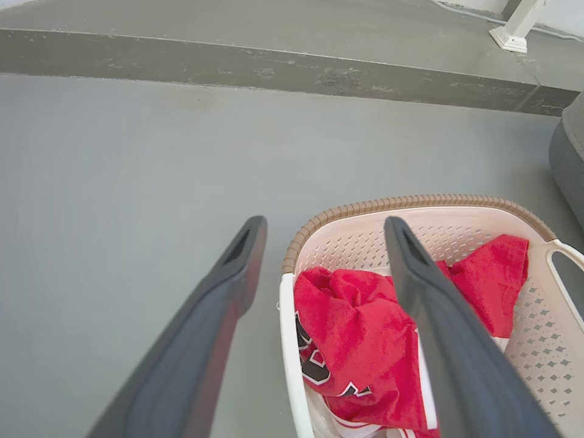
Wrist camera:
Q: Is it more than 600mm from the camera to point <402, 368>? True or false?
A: False
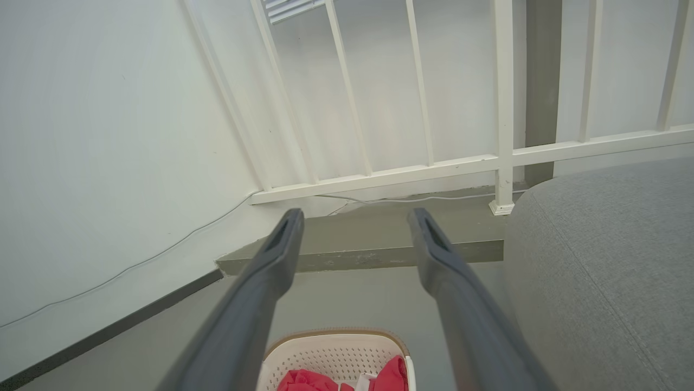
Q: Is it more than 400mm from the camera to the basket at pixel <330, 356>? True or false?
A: True
